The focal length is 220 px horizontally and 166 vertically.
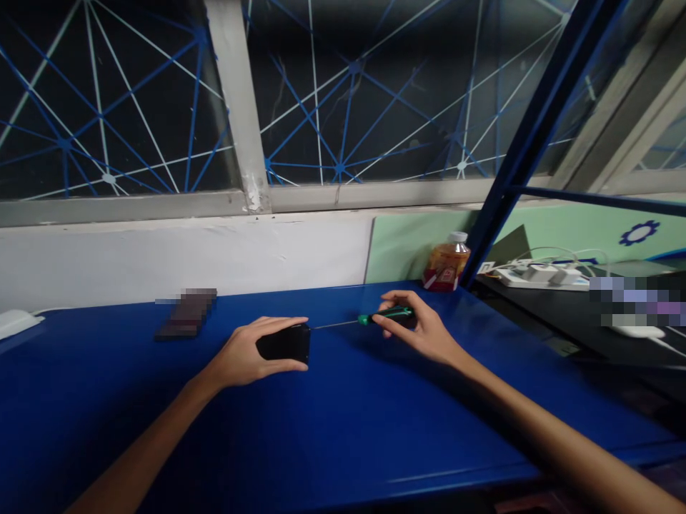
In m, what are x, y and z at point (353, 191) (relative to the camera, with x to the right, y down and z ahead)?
(0.022, -0.211, 0.541)

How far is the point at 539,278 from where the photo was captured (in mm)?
593

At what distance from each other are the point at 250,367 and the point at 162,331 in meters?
0.257

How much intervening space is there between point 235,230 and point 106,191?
289mm

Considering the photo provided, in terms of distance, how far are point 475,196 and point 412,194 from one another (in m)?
0.170

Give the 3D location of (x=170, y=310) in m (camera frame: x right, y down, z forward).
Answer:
(-0.341, 0.141, 0.385)

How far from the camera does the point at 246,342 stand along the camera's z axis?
257 mm

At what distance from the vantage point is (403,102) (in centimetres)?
45.9

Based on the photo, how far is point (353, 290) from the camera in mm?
596

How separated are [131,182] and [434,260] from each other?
0.672 m

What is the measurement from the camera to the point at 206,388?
0.731 ft

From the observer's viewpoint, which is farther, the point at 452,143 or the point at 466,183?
the point at 466,183

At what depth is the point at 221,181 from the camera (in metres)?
0.422

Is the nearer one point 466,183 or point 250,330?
point 250,330

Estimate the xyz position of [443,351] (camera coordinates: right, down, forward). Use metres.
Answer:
(0.117, 0.150, 0.297)

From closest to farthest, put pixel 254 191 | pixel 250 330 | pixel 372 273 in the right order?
pixel 250 330 → pixel 254 191 → pixel 372 273

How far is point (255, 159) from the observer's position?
39.6 centimetres

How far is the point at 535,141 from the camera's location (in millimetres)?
425

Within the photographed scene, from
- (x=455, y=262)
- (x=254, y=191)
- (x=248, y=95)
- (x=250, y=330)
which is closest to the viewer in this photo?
(x=250, y=330)

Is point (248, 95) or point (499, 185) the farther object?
point (499, 185)

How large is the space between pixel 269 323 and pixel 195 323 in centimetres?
22.0

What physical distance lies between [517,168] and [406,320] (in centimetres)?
41.0

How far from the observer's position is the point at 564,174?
2.166ft
